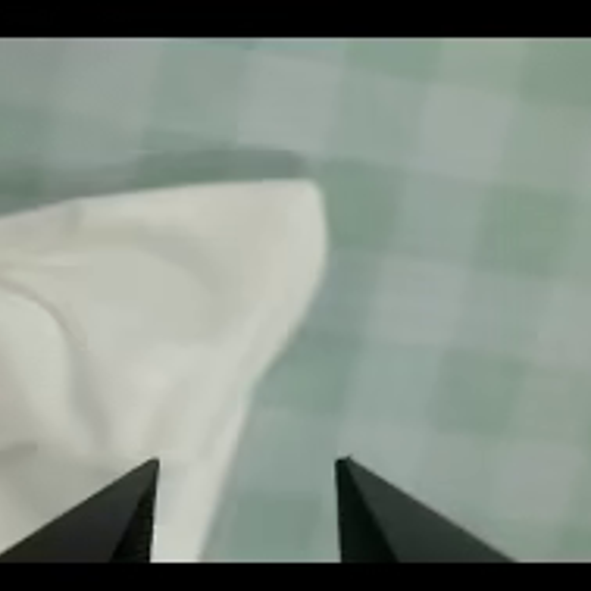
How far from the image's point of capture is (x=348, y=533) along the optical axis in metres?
0.180

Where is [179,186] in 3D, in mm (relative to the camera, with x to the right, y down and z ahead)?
(-53, -50, 326)

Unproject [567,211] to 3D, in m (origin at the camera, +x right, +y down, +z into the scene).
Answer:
(0.126, -0.039, 0.349)

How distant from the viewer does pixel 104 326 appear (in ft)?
1.063

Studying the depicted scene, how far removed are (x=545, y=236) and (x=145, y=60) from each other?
20.1cm

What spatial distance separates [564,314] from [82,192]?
23.3cm

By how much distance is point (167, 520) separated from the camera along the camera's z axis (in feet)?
1.091

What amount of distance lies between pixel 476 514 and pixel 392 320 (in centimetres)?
10.6

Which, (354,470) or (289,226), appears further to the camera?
(289,226)

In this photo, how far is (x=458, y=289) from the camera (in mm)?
344

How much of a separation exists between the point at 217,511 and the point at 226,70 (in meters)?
0.204

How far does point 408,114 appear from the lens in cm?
33.6

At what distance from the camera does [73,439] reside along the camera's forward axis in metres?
0.324

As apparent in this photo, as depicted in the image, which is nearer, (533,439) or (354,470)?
(354,470)

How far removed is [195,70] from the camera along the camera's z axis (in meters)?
0.324

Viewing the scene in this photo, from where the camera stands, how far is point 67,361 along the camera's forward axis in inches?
12.69

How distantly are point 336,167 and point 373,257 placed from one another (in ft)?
0.148

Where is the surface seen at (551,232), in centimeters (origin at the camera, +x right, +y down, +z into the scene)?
(12.0, -2.9, 34.9)

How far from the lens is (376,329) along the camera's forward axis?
0.341 meters

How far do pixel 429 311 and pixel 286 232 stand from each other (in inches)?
3.05

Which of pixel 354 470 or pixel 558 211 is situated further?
pixel 558 211
